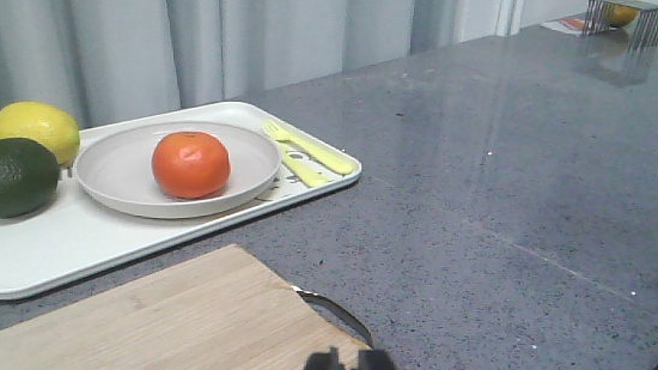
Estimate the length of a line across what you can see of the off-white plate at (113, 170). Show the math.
Real size ~ 19.5 cm
Edges: (76, 177), (280, 162)
Size in pixels = sqrt((280 - 76)**2 + (177 - 162)**2) = 205 px
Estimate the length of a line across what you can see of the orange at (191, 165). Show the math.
Real size ~ 7.0 cm
Edges: (151, 165), (229, 165)
Size in pixels = 229 - 151 = 78 px
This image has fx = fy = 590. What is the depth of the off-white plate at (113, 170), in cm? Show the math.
Distance = focal length * real size / size in pixels = 590 * 19.5 / 205 = 56.1 cm
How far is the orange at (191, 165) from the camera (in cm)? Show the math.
Distance = focal length * real size / size in pixels = 590 * 7.0 / 78 = 52.9 cm
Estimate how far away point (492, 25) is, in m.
1.210
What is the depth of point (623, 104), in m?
0.881
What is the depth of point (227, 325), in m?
0.403
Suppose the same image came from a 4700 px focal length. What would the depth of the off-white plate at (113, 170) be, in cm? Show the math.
Distance = focal length * real size / size in pixels = 4700 * 19.5 / 205 = 447.1 cm
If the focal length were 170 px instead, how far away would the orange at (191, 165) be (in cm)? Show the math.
Distance = focal length * real size / size in pixels = 170 * 7.0 / 78 = 15.3 cm
